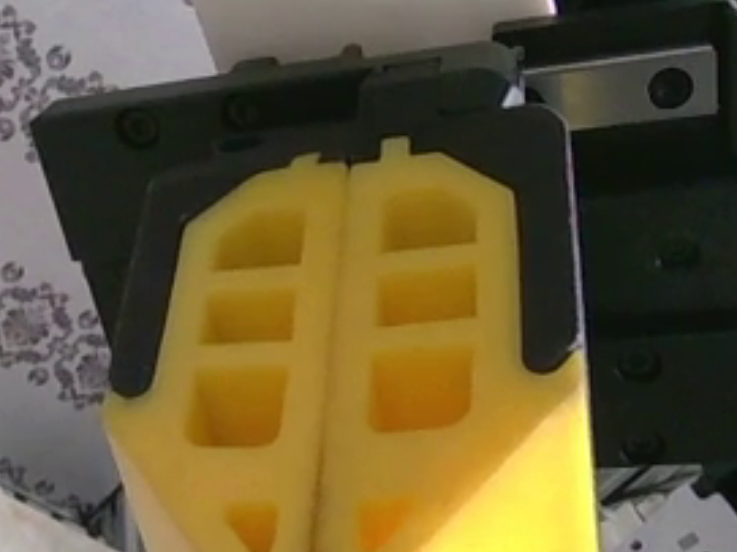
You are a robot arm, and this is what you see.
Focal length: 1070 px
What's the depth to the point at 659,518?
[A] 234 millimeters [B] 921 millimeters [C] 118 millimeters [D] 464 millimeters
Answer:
D
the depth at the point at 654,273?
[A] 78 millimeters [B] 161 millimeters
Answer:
B
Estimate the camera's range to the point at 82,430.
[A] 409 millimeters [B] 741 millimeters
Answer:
B
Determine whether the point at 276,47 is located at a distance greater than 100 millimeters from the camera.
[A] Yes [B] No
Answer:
A
